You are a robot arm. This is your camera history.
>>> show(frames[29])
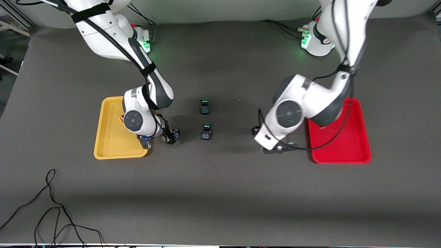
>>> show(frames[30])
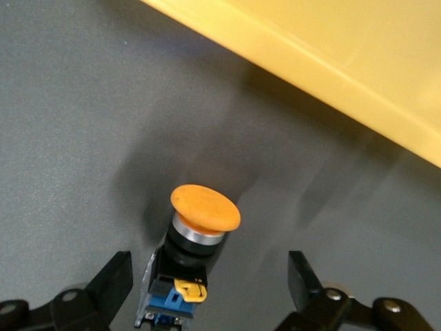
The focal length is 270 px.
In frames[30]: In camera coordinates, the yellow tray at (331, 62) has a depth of 11.6 cm.
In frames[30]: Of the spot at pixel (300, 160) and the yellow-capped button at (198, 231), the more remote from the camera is the spot at pixel (300, 160).
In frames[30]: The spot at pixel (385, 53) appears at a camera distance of 14.8 cm.
